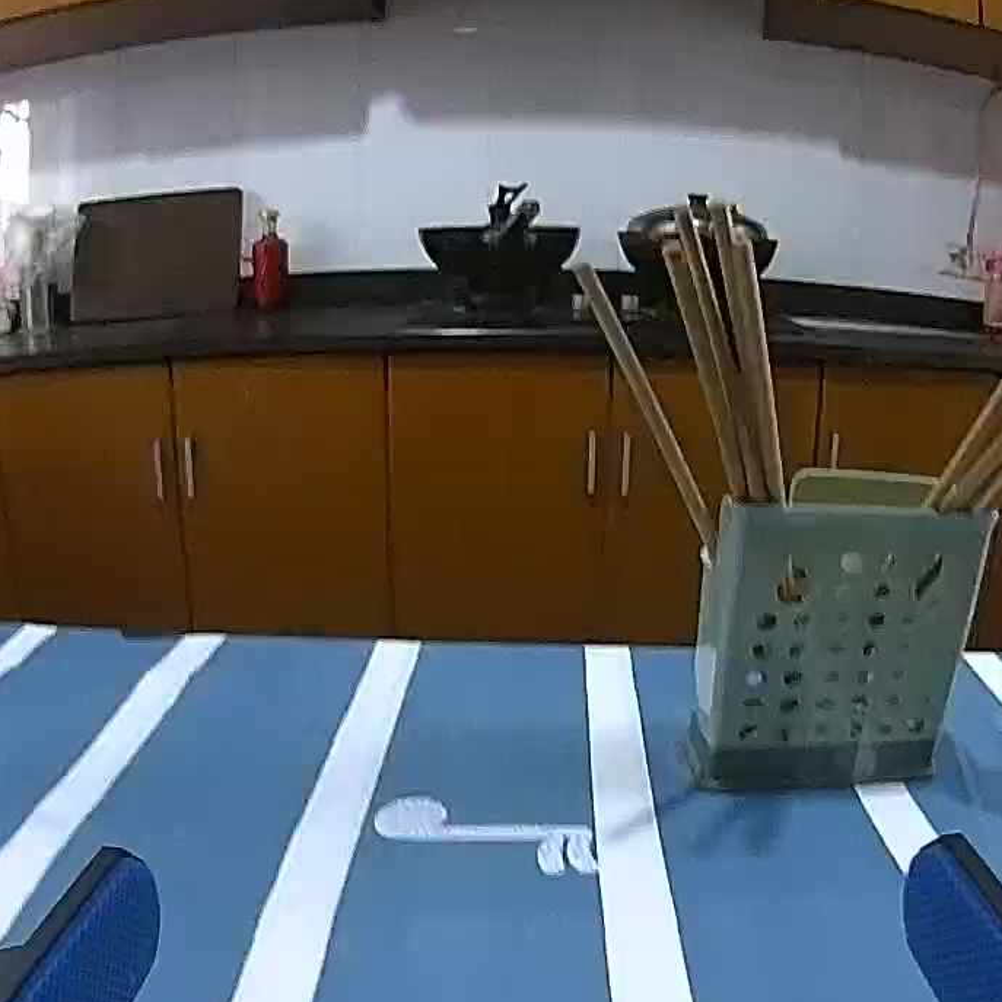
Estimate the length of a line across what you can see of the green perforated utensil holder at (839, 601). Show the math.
True span ~ 15.7 cm
Edge pixels: (823, 784), (858, 473)
Apparent span = sqrt((858 - 823)**2 + (784 - 473)**2) = 313 px
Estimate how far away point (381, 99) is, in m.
1.82
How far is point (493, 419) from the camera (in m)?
1.51
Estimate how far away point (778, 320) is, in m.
1.89
